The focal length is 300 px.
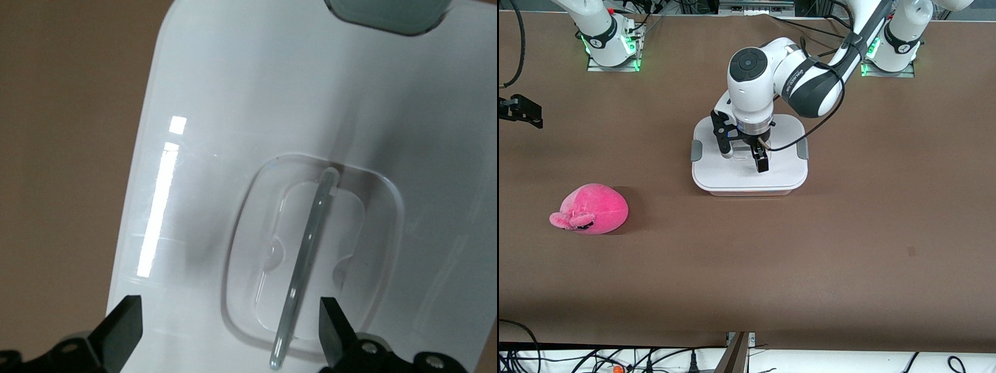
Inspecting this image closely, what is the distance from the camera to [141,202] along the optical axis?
19.4 cm

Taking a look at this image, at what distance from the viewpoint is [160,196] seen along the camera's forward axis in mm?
193

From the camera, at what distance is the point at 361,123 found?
17.7cm

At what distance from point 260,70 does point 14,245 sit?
367mm

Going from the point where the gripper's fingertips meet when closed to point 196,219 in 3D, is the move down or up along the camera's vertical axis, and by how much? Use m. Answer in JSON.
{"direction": "up", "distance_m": 0.043}

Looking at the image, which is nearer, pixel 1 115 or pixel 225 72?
pixel 225 72

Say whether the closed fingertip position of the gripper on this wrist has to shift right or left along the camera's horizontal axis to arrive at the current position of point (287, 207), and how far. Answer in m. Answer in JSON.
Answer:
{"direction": "right", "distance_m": 0.033}

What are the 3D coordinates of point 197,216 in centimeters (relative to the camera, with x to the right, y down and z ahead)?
(-3.4, 1.7, 19.3)

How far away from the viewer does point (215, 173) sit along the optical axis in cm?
18.9

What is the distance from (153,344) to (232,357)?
5.6 cm

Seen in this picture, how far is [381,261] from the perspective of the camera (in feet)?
0.619

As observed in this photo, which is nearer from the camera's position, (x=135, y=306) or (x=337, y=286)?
(x=135, y=306)

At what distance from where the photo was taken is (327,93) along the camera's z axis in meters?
0.176

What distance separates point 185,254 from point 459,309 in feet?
0.585

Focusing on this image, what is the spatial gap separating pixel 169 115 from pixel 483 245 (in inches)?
8.18

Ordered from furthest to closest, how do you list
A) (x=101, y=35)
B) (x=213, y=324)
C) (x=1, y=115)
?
(x=1, y=115)
(x=101, y=35)
(x=213, y=324)

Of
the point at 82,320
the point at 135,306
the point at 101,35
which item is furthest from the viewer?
the point at 82,320

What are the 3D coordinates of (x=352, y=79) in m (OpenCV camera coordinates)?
(0.059, -0.064, 0.174)

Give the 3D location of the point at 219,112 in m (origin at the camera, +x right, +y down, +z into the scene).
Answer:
(-0.019, -0.047, 0.183)

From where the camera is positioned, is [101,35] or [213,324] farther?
[101,35]

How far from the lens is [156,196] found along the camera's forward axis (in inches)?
7.61

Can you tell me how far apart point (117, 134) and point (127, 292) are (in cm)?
17.1

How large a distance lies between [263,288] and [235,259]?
2.7 centimetres

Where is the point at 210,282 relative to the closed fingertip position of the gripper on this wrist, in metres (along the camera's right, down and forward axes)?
(-0.017, 0.000, 0.035)

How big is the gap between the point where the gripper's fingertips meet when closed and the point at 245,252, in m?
0.038

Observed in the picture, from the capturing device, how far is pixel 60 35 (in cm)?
29.3

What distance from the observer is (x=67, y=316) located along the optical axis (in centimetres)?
36.6
